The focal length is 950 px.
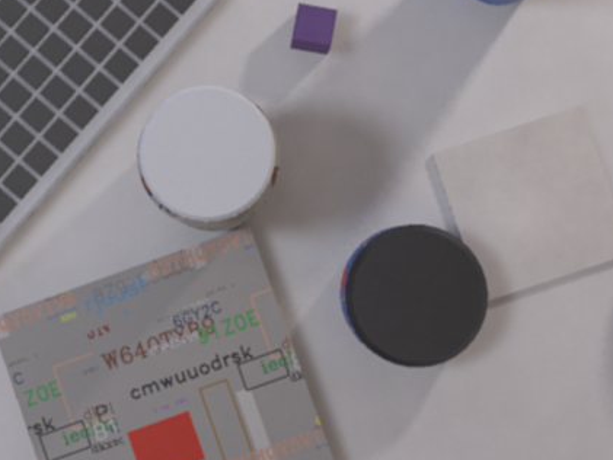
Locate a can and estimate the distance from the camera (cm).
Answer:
[414, 294], 57.0 cm

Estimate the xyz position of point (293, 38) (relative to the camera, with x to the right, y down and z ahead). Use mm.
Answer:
(-8, -117, 579)

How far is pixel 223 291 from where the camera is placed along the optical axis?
0.58 m

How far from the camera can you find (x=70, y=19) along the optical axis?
1.890 feet

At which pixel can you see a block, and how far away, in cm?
(313, 28), 58.0 cm

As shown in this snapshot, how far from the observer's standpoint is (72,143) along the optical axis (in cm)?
57.8

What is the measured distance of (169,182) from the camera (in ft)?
1.56

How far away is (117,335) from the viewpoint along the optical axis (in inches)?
22.67

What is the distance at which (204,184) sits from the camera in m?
0.48

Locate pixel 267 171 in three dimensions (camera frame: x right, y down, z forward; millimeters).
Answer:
(-20, -30, 480)

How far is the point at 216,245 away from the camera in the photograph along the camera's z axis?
22.89 inches

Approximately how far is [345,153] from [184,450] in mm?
209

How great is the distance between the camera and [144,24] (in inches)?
22.93
